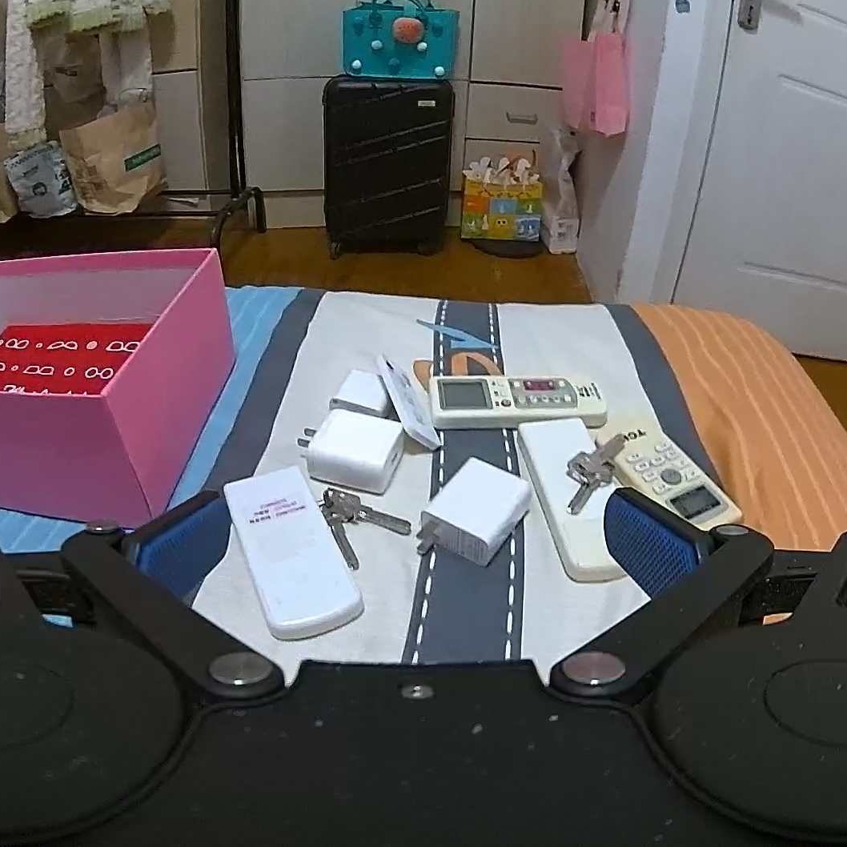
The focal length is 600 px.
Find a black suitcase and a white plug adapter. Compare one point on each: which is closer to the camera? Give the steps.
Black suitcase: pixel (385, 129), depth ≈ 155.0 cm
White plug adapter: pixel (354, 451), depth ≈ 37.4 cm
Comparison: 37.4 < 155.0
Closer: white plug adapter
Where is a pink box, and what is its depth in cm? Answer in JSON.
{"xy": [83, 458], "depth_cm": 30.0}
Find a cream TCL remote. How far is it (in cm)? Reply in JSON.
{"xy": [652, 462], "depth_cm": 38.1}
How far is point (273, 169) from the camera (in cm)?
176.5
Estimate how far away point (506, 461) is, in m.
0.40
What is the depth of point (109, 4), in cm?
122.7
